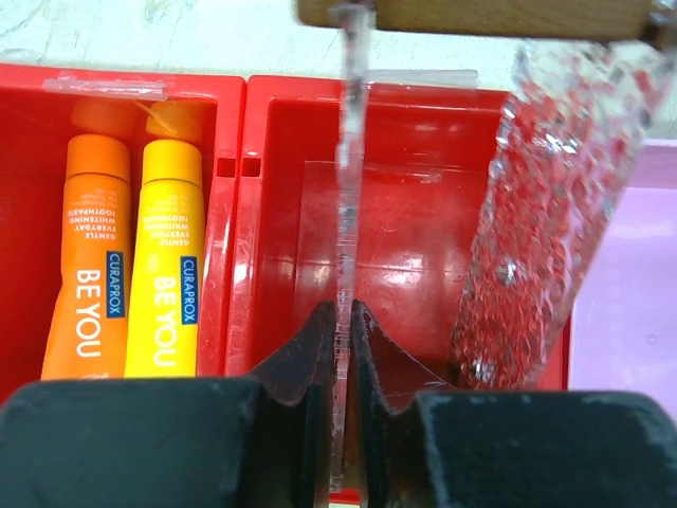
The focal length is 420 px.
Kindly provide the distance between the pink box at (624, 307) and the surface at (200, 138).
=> The real-world distance between the pink box at (624, 307) and the surface at (200, 138) is approximately 23.2 centimetres.
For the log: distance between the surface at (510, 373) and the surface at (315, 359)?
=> The surface at (510, 373) and the surface at (315, 359) are 8.2 centimetres apart.
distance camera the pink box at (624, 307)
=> In this image, the depth of the pink box at (624, 307) is roughly 21.7 centimetres.
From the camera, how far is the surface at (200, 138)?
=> The estimated depth of the surface at (200, 138) from the camera is 19.5 centimetres.
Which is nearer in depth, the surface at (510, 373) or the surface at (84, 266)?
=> The surface at (510, 373) and the surface at (84, 266) differ in depth, and the closer of them is the surface at (510, 373).
